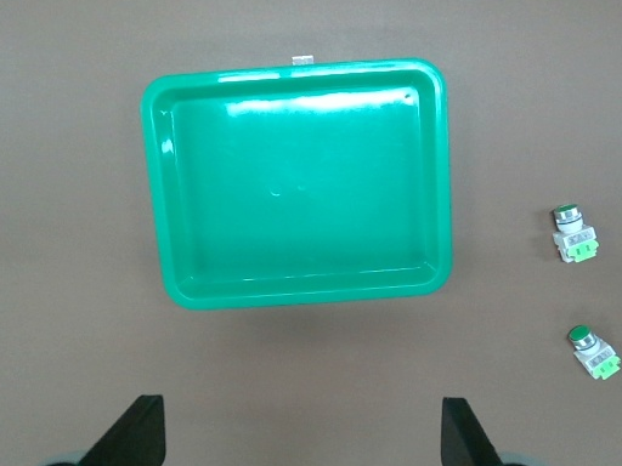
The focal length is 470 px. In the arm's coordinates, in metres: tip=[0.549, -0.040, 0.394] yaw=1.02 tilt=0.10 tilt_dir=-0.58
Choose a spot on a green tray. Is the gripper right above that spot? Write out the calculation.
Green tray: at (300, 193)
Where the gripper would land: (326, 217)
Offset right in the picture ≈ -0.030 m
Offset up in the picture ≈ 0.030 m
Picture right, in the arm's axes = (cos(yaw), sin(yaw)) = (cos(1.02), sin(1.02)) = (0.523, 0.852)
Picture up, in the arm's axes = (-sin(yaw), cos(yaw)) = (-0.852, 0.523)
Move = offset right × picture right + offset up × picture up = -0.030 × (0.523, 0.852) + 0.030 × (-0.852, 0.523) = (-0.041, -0.010) m
New position = tip + move = (0.549, -0.040) + (-0.041, -0.010) = (0.508, -0.050) m
Distance to move = √((-0.041)² + (-0.010)²) = 0.042 m
Lined up (within 0.02 m)? 0.042 ≥ 0.02, so no
